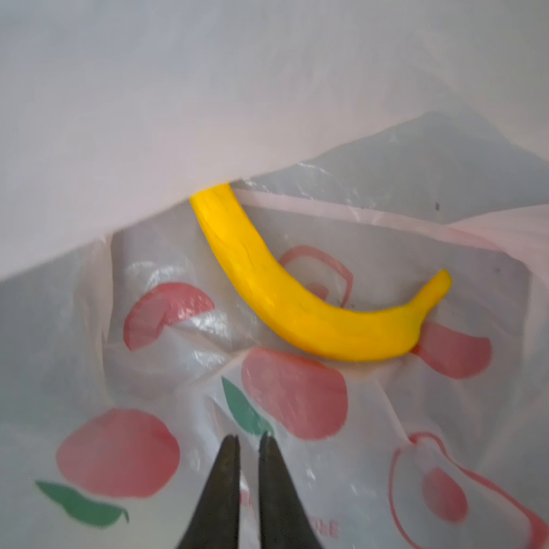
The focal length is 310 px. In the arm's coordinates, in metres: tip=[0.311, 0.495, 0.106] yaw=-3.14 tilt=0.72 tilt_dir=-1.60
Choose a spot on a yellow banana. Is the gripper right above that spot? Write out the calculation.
Yellow banana: at (305, 309)
Spot straight below the gripper: (244, 406)
Gap right in the picture ≈ 0.034 m
Gap up in the picture ≈ 0.049 m
Picture right, in the arm's axes = (cos(yaw), sin(yaw)) = (cos(-3.14), sin(-3.14)) = (-1.000, -0.002)
Picture up, in the arm's axes = (-sin(yaw), cos(yaw)) = (0.002, -1.000)
Move = gap right * picture right + gap up * picture up = 0.034 * (-1.000, -0.002) + 0.049 * (0.002, -1.000) = (-0.034, -0.049) m
Target = tip + move = (0.311, 0.495) + (-0.034, -0.049) = (0.277, 0.446) m
Distance to move = sqrt((-0.034)^2 + (-0.049)^2) = 0.060 m
Lined up (within 0.02 m)? 0.060 >= 0.02, so no
